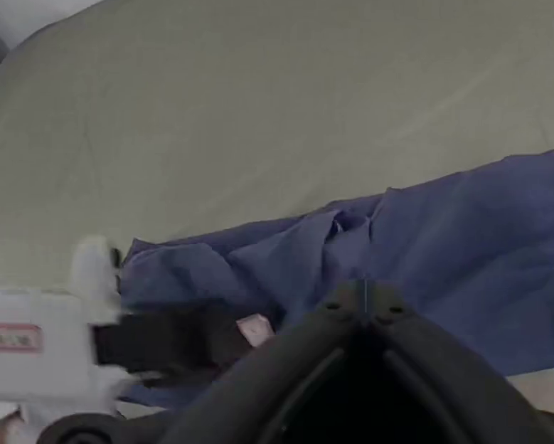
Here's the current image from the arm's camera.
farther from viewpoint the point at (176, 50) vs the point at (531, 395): the point at (176, 50)
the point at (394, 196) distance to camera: 287 millimetres
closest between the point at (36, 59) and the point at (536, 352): the point at (536, 352)
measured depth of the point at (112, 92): 662 millimetres
